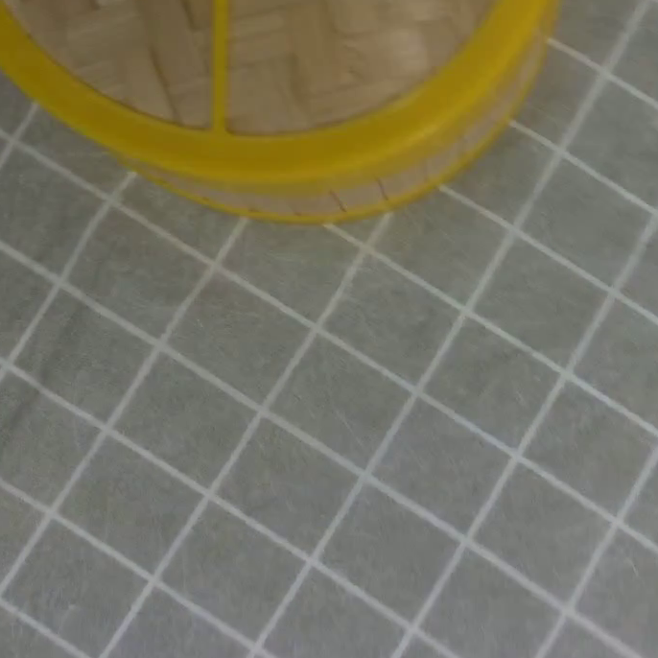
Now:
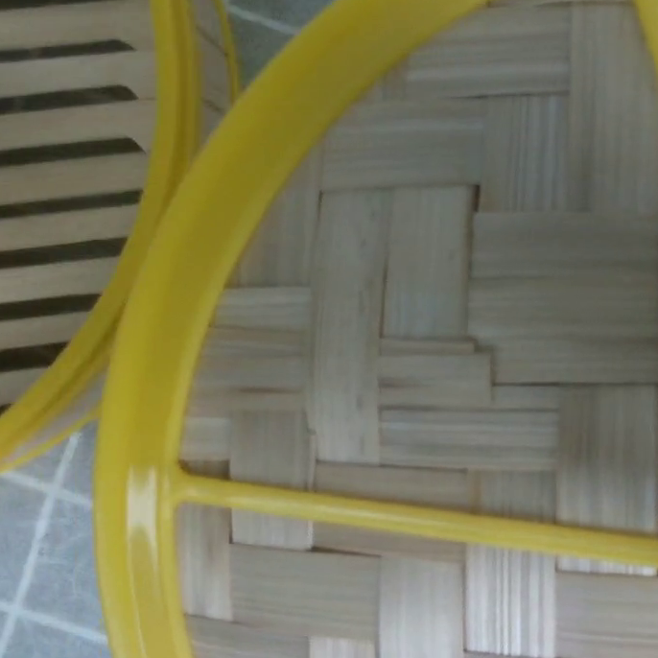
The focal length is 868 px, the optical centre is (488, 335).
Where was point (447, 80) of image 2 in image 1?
out of view
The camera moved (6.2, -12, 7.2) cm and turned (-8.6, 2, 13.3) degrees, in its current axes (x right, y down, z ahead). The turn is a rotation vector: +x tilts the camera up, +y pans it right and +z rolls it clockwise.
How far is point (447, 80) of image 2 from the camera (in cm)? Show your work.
Same point in image 1: out of view, so can't triangulate
Estimated depth ≈ 14.5 cm
